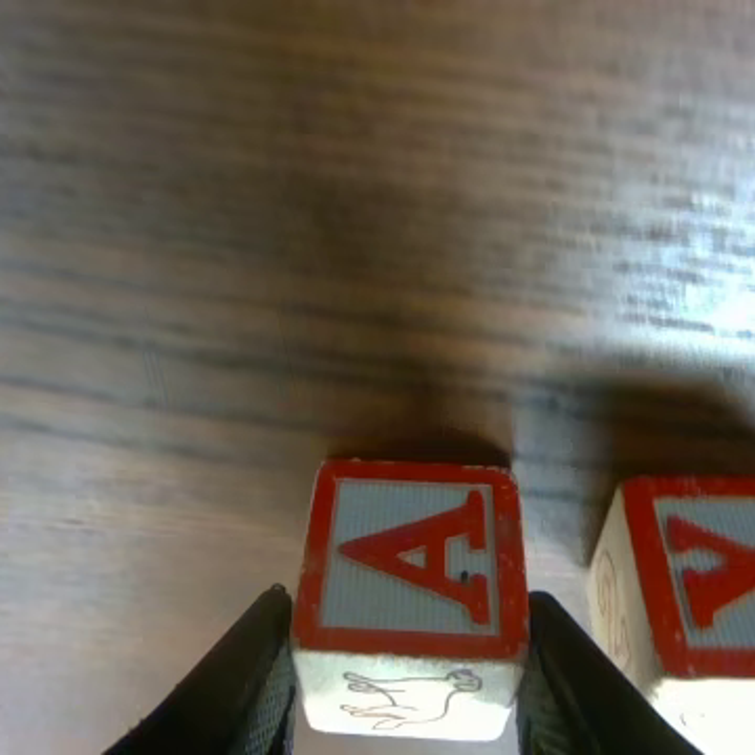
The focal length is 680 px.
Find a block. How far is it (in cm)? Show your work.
Pixel: (407, 632)
Edges: (296, 593), (524, 606)
Apparent span = sqrt((524 - 296)^2 + (606 - 593)^2) = 228 px
Physical span ≈ 2.8 cm
Distance = focal length * physical span / apparent span = 680 * 2.8 / 228 = 8.4 cm
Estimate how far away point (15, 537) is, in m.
0.123
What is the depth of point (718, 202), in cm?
7.0
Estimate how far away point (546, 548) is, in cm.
12.0
